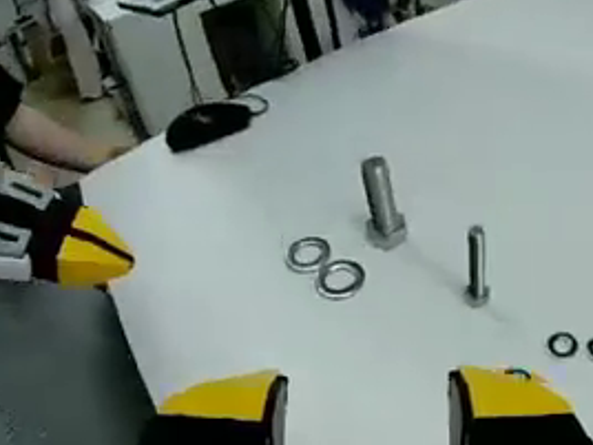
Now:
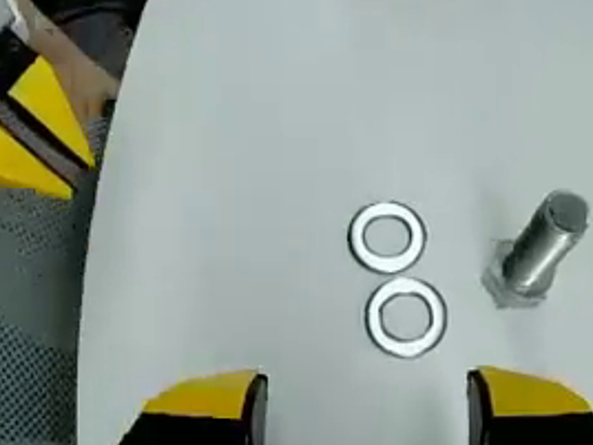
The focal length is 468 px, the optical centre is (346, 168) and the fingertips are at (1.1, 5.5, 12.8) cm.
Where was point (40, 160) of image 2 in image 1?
[109, 255]
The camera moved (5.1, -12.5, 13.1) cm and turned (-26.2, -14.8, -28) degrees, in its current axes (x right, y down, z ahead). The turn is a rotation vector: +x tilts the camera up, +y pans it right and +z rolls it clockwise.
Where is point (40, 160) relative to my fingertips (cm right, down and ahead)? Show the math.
In image 1: (109, 255)
Lens distortion: large, but it has little effect on this depth
Without the rotation = (109, 255) rotated by (26.2, 14.8, 28) degrees = (272, -46)
Shift in x = 272 - 40 = 232 px
Pixels from centre = 272 - 346 = -74 px
Depth = (focal length * move right - pixels from centre * move ahead) / shift = (468 * 5.1 - (-74) * 13.1) / 232 = (2386.8 - (-969.4)) / 232 = 3356.2 / 232 = 14.5 cm
Right of the camera ≈ -11.2 cm
Down from the camera ≈ -0.3 cm
From the fingertips = (right, down, depth) - fingertips = (-11.2, -0.3, 14.5) - (1.1, 5.5, 12.8) = (-12.3, -5.8, 1.7) cm
Between the fingers? no
